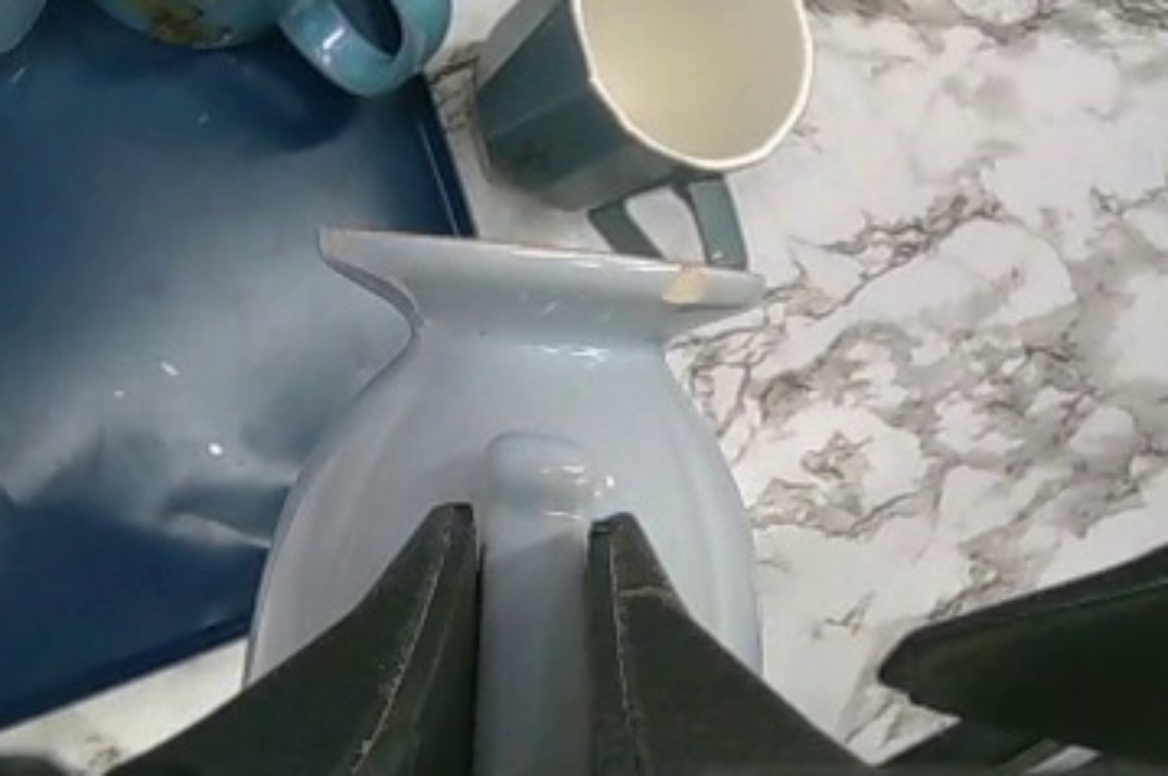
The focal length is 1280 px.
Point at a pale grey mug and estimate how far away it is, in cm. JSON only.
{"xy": [520, 402], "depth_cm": 16.9}
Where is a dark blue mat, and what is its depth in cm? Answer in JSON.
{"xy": [30, 334], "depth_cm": 38.7}
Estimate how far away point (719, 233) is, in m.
0.387
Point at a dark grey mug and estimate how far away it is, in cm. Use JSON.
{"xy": [637, 73], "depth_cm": 40.3}
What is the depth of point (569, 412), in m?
0.168
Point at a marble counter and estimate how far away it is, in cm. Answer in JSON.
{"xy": [973, 301], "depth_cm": 56.4}
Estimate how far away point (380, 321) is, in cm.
43.7
